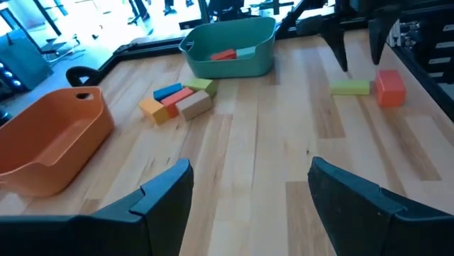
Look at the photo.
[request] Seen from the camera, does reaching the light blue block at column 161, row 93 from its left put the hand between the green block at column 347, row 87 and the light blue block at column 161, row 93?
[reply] no
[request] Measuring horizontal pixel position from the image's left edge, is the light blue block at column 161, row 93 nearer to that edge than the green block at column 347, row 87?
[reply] yes
